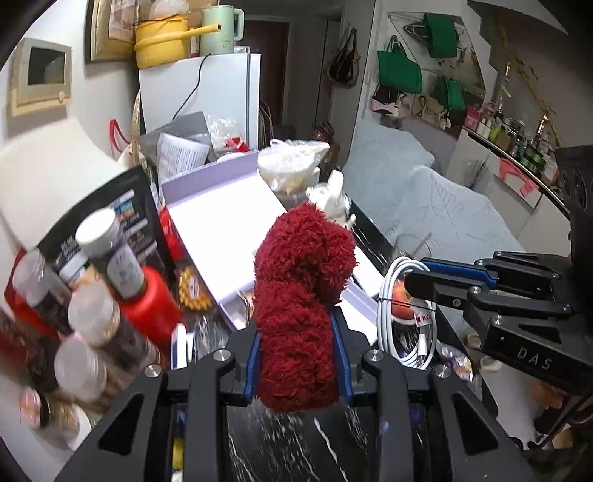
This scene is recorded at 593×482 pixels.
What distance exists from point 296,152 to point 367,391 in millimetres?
547

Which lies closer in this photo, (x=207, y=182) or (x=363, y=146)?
(x=207, y=182)

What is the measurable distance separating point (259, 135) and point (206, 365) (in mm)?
1127

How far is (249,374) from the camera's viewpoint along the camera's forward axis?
0.07 meters

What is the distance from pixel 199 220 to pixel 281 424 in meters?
0.40

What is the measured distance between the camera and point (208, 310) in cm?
41.4

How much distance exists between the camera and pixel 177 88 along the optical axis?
69.2 cm

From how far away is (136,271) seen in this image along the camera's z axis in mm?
243

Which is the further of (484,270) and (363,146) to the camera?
(363,146)

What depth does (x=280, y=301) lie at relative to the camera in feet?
0.31

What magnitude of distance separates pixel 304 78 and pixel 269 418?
365.4cm

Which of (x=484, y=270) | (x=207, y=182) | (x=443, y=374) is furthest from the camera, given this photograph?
(x=207, y=182)

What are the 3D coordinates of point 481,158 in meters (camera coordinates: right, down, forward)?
(1.306, -0.603, 1.182)

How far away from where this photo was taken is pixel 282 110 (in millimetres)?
3480

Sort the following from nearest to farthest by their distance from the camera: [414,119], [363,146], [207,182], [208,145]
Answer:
1. [207,182]
2. [208,145]
3. [363,146]
4. [414,119]

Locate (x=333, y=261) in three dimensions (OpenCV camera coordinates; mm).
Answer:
(17, 9, 108)

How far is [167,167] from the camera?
49.5 cm

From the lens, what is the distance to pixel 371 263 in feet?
1.69

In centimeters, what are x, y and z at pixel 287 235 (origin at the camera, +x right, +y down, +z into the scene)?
(-0.4, -0.2, 10.4)

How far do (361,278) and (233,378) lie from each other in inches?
17.86

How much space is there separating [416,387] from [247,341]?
67 mm

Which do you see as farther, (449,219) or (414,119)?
(414,119)

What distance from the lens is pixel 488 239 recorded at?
460 mm
